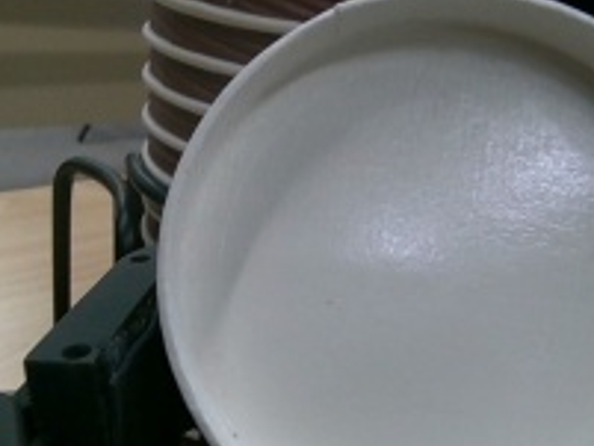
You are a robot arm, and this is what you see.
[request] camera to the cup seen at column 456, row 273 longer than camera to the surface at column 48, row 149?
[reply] Nope
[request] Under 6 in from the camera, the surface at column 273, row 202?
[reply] Yep
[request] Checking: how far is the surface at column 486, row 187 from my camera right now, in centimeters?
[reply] ~7.7 cm
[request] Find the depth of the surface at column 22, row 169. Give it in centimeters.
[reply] ~219.8 cm
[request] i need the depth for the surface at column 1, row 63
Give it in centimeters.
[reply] ~152.3 cm
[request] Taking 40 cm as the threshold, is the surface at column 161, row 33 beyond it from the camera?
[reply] Nope
